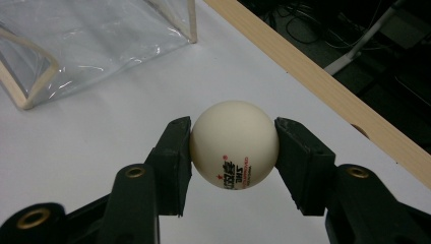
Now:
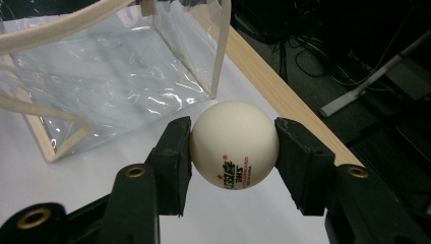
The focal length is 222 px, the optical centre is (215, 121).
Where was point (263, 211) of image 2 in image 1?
hidden
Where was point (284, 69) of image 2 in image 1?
hidden
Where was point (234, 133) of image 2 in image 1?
moved
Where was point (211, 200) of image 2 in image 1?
hidden
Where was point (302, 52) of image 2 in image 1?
[292, 20]
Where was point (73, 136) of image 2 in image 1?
[42, 76]
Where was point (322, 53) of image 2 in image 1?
[313, 19]
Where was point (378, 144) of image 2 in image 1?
[378, 103]
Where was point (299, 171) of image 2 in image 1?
on the gripper
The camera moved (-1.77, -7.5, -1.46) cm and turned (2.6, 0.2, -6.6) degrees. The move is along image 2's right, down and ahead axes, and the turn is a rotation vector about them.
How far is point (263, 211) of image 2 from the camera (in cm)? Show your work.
Same point in image 1: hidden, so can't triangulate
Estimated depth ≈ 29.1 cm
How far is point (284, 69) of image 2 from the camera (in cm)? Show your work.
Same point in image 1: hidden, so can't triangulate
Estimated depth ≈ 150.0 cm
